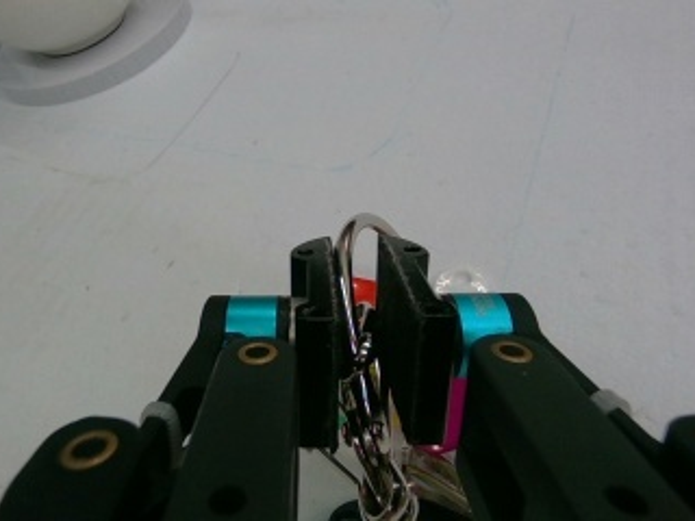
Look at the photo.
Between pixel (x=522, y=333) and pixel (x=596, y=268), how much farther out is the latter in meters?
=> 0.11 m.
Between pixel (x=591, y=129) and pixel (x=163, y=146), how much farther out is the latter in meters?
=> 0.04 m.
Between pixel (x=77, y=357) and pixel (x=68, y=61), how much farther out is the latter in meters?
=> 0.13 m.
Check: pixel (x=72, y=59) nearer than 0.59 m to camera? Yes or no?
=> Yes.
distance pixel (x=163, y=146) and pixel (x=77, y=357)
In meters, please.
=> 0.14 m.
